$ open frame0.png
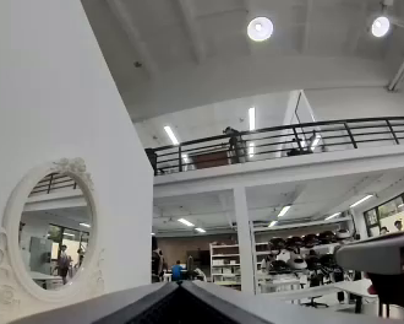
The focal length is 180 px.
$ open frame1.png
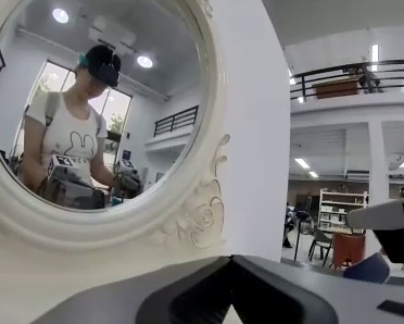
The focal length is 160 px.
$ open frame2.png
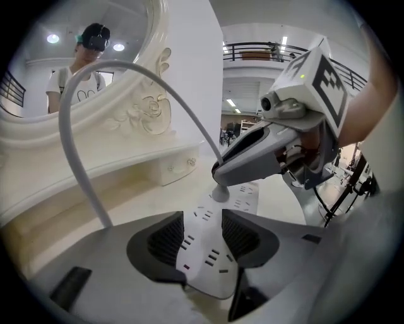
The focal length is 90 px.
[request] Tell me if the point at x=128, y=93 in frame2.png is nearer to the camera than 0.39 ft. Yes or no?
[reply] No
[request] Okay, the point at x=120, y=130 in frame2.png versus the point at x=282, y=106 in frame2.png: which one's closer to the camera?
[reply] point at x=282, y=106 in frame2.png
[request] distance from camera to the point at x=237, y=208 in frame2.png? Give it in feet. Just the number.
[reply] 0.4
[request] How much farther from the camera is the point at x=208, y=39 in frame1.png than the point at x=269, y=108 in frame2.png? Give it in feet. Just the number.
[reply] 1.0
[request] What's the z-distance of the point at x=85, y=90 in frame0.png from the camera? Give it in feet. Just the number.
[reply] 3.4
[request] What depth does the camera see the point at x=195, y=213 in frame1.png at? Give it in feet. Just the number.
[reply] 1.2
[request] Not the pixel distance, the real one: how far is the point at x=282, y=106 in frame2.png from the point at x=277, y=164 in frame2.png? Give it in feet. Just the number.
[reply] 0.2
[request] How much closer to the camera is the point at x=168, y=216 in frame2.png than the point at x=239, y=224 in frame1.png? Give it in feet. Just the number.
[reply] 1.4
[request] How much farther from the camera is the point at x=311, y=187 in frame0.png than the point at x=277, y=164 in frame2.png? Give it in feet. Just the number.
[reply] 12.7
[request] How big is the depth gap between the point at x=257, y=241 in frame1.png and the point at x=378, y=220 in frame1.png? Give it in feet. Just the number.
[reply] 1.7
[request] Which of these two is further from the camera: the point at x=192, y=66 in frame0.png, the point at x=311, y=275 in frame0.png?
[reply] point at x=192, y=66 in frame0.png
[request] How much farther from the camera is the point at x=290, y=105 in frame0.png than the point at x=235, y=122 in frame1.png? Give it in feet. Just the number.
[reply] 16.2
